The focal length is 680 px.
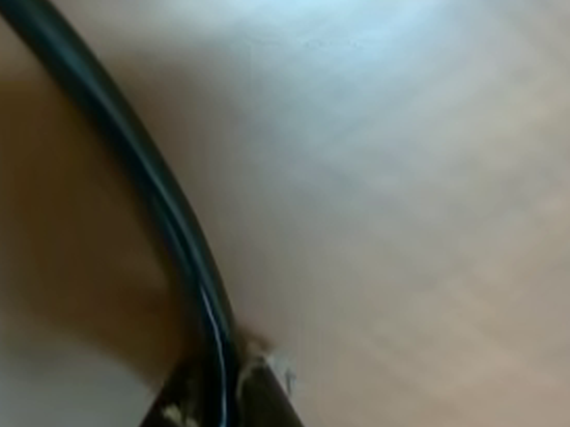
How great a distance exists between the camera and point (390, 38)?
0.083 metres

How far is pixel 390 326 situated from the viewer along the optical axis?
4.07 inches

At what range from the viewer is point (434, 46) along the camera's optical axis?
0.279 feet

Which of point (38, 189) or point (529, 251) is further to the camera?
point (529, 251)

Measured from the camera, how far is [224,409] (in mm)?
96

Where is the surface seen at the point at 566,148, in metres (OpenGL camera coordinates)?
(0.039, 0.009, -0.097)

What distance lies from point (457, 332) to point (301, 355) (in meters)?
0.024

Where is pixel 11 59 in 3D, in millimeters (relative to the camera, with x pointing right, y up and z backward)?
(-31, 17, -73)

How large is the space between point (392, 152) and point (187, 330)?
37 millimetres

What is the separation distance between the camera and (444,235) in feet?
0.323

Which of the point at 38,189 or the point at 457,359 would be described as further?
the point at 457,359

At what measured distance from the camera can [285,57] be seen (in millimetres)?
81

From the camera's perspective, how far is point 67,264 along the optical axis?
0.086m

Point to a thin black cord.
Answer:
[86, 94]

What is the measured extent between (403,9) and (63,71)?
0.041 m

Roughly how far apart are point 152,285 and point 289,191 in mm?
22

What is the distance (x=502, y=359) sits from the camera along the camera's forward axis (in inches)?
4.39
